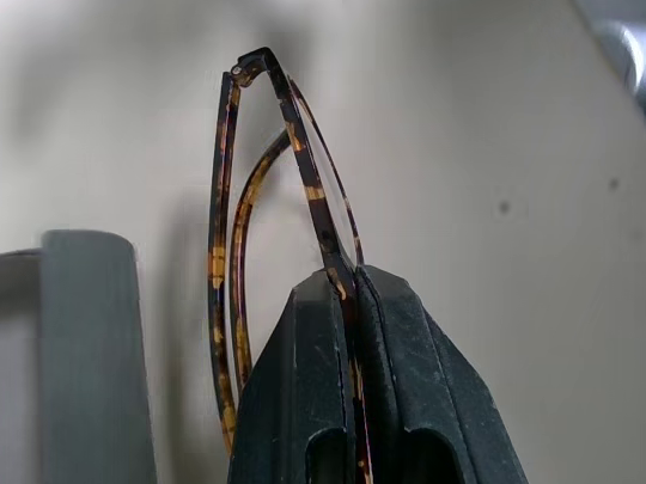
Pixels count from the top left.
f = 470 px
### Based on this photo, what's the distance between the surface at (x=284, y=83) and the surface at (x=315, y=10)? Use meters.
0.094 metres.

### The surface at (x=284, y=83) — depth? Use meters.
0.111 metres.

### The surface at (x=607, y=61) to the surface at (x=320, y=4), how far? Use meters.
0.111 metres.

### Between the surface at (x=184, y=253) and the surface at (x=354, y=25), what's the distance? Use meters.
0.111 metres.

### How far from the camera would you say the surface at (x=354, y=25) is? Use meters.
0.184 metres.

